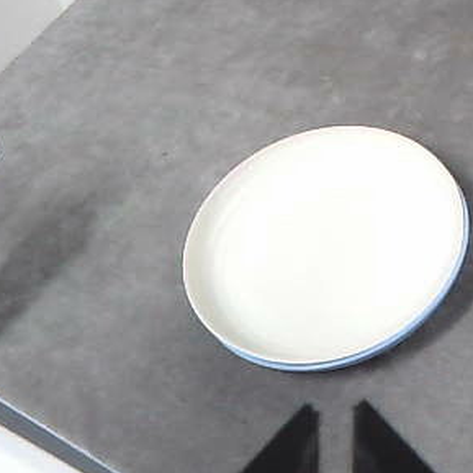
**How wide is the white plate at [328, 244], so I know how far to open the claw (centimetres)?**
It measures about 20.1 cm.

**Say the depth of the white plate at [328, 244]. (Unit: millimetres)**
Maybe 536 mm.

